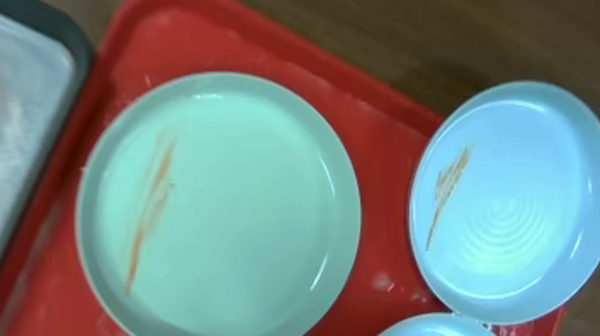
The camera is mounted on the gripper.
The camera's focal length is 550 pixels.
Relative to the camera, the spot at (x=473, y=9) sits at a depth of 45 cm.
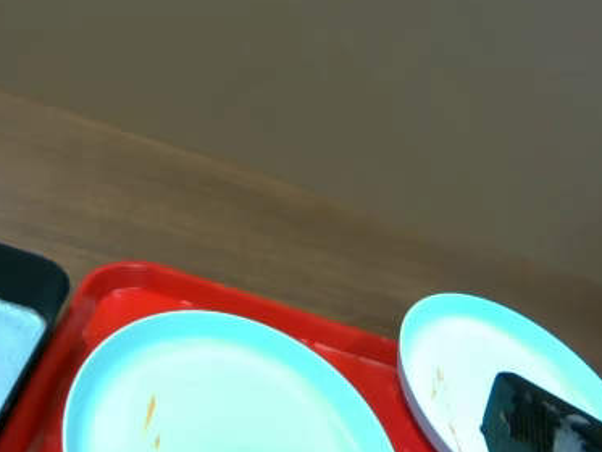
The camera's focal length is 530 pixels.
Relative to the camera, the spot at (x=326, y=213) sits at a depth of 61 cm.
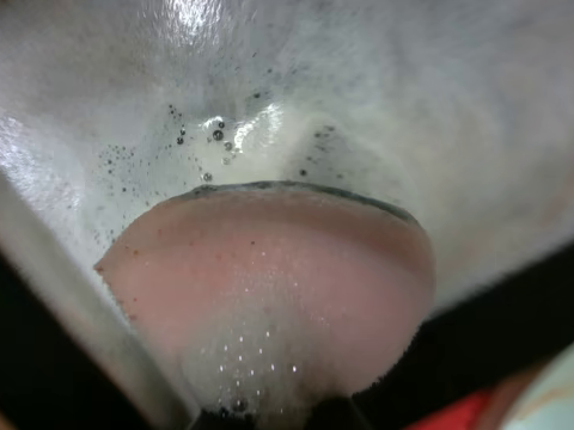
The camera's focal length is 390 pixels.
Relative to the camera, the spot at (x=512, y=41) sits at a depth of 14 cm.
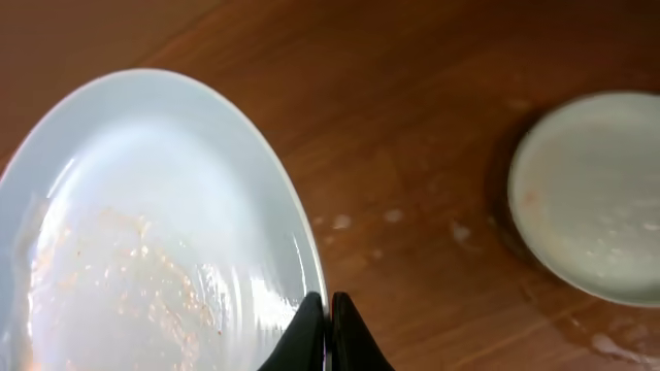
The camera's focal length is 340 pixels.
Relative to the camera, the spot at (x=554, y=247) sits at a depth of 30 cm.
